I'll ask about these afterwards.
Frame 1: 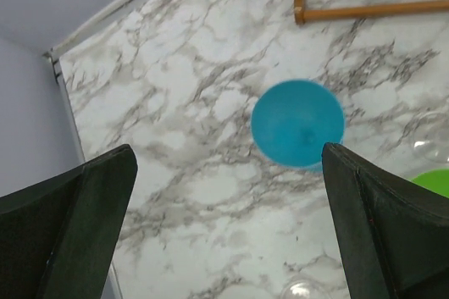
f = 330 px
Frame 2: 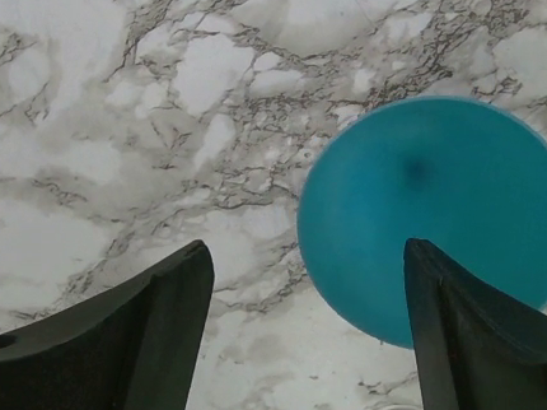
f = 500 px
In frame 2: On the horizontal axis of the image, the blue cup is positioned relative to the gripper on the right.
